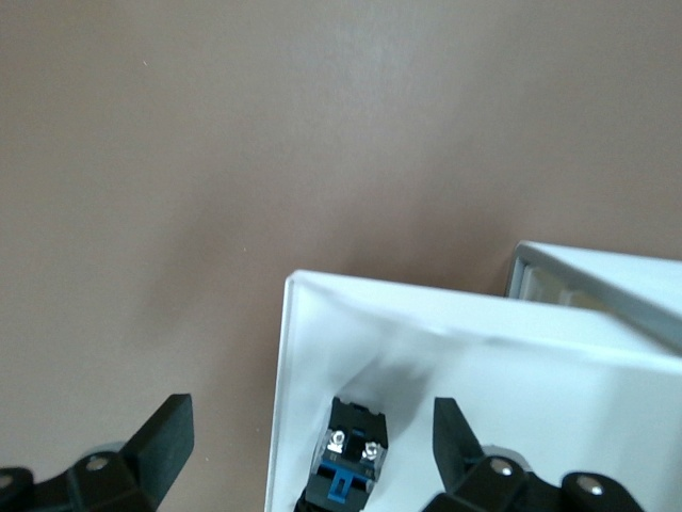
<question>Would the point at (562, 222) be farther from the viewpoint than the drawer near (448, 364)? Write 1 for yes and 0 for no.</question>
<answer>1</answer>
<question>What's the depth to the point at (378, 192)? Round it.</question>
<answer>approx. 33 centimetres</answer>
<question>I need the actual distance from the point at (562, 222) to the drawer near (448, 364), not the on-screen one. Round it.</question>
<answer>approx. 20 centimetres</answer>
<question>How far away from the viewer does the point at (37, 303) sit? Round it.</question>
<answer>approx. 37 centimetres</answer>
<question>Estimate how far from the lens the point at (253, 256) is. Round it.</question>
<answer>approx. 35 centimetres</answer>
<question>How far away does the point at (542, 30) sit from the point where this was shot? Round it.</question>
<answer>approx. 30 centimetres</answer>
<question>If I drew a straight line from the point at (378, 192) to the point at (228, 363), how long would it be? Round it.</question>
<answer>approx. 20 centimetres</answer>
